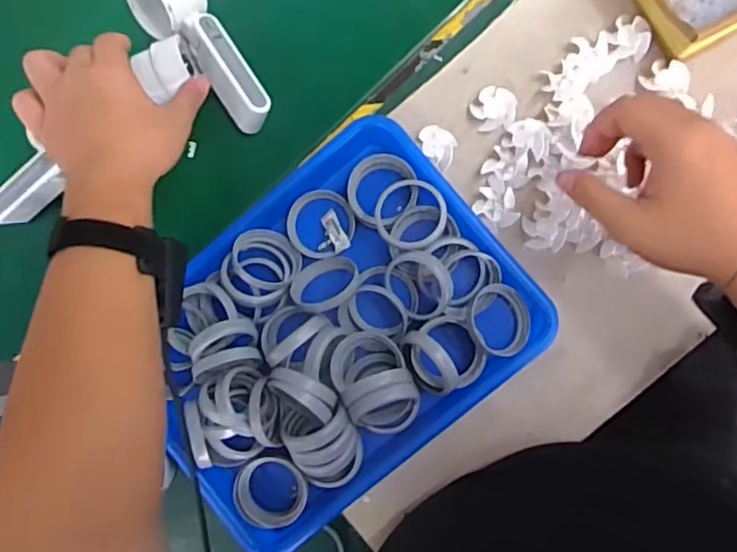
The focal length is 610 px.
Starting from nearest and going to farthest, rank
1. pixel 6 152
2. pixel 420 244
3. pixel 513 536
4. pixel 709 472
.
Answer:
pixel 420 244, pixel 709 472, pixel 513 536, pixel 6 152

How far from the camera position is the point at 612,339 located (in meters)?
0.521

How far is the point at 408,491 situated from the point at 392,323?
0.507 ft

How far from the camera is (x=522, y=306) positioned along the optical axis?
51.2 centimetres

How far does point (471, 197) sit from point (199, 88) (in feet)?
0.829

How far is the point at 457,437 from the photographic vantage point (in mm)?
530

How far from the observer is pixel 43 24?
2.236 feet

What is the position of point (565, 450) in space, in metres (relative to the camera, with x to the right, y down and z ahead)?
(0.202, 0.180, 0.624)

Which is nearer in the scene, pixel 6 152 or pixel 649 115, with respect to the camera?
pixel 649 115

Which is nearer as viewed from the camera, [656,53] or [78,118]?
[78,118]

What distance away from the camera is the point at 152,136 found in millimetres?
450

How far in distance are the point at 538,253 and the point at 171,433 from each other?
363mm

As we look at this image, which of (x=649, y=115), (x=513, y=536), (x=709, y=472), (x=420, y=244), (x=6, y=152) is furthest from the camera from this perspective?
(x=6, y=152)

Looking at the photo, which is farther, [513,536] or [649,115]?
[513,536]

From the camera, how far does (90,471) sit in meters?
0.342

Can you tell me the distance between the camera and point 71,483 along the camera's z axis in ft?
1.094

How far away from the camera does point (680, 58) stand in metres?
0.517

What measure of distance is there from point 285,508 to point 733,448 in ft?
1.366

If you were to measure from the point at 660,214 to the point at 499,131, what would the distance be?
0.183 m

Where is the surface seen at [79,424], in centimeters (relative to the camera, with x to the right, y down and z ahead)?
(-16.6, 8.6, 34.5)

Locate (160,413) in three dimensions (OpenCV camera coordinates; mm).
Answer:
(-133, 88, 384)

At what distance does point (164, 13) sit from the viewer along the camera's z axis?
55.5cm

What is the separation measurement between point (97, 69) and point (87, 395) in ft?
0.817
